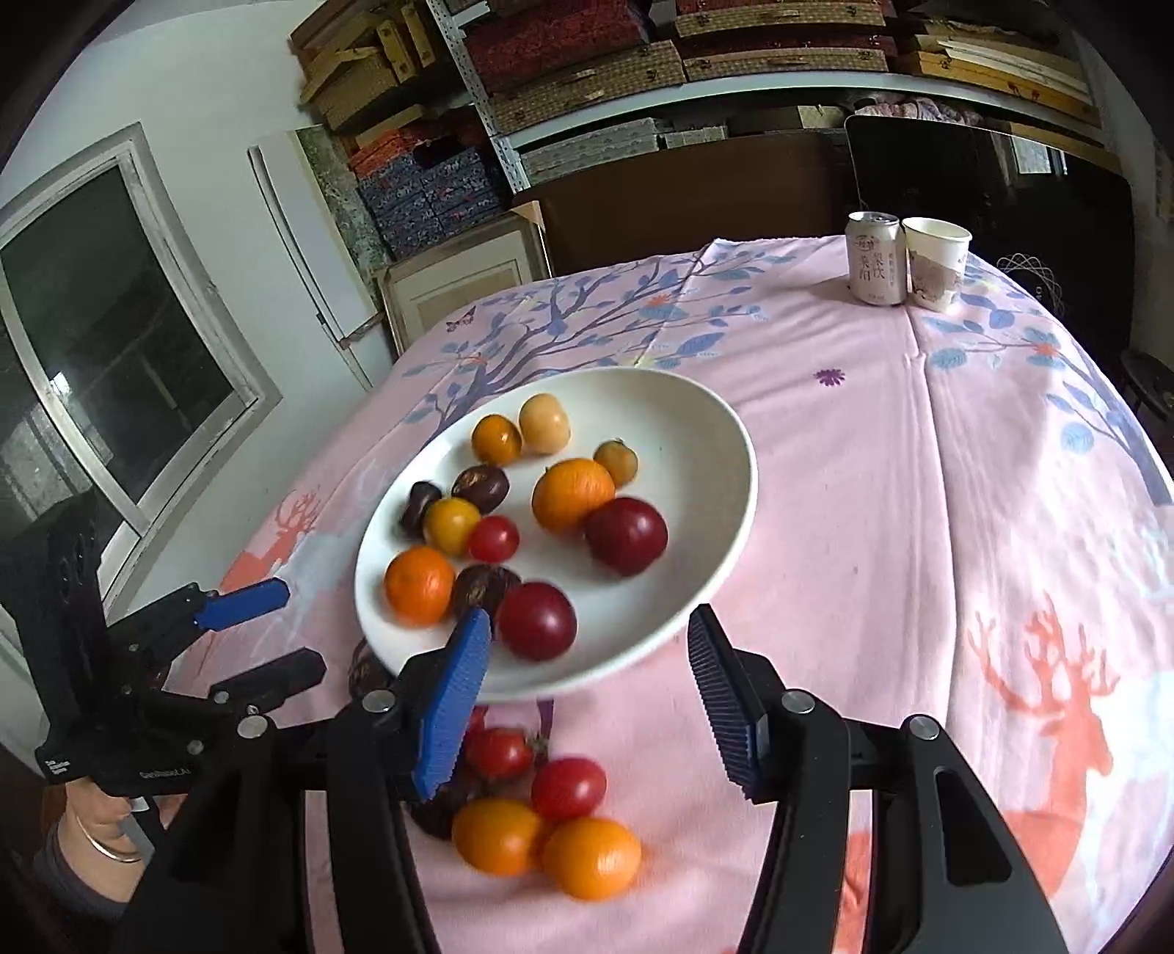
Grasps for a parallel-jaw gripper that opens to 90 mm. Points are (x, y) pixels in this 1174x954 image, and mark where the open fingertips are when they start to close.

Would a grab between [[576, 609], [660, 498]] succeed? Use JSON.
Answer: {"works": true}

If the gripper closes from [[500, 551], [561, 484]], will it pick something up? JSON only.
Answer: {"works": false, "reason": "slips"}

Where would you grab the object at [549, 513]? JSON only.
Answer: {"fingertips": [[566, 569], [641, 488]]}

